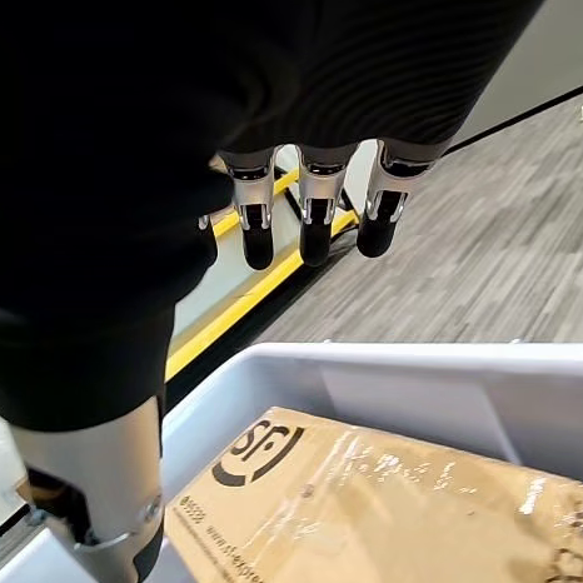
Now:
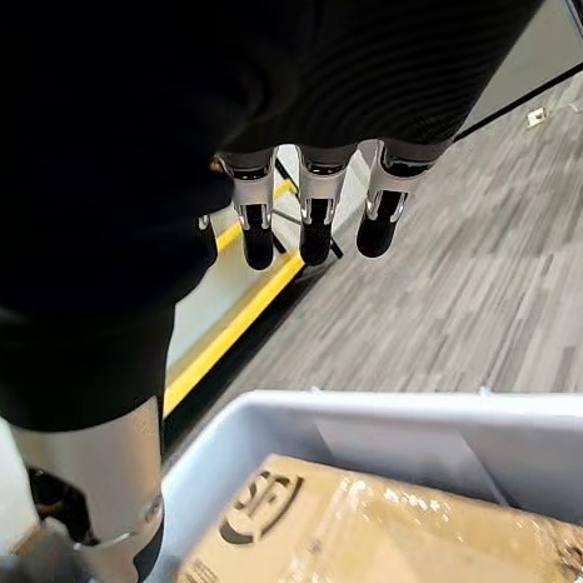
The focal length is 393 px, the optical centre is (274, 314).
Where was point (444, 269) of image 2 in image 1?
[472, 258]
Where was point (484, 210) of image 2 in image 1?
[523, 201]
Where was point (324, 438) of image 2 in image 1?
[330, 391]
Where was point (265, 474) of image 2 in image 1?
[264, 423]
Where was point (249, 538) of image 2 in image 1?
[241, 481]
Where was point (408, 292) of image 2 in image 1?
[432, 277]
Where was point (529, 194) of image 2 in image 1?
[573, 188]
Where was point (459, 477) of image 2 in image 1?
[472, 435]
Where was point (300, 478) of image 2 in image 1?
[300, 429]
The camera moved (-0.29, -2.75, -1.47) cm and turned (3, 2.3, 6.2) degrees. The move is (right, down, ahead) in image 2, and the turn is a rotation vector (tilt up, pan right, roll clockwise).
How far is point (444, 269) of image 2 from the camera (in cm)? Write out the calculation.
In image 1: (472, 258)
Lens distortion: small
With the camera's turn undone = (472, 258) rotated by (-3, -2.3, -6.2) degrees = (445, 260)
Shift in y = 260 - 269 = -9 px, too small to triangulate
Depth ≈ 133.6 cm
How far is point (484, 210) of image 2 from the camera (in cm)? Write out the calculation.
In image 1: (523, 201)
Lens distortion: small
With the camera's turn undone = (523, 201) rotated by (-3, -2.3, -6.2) degrees = (486, 201)
Shift in y = 201 - 210 = -9 px, too small to triangulate
Depth ≈ 147.3 cm
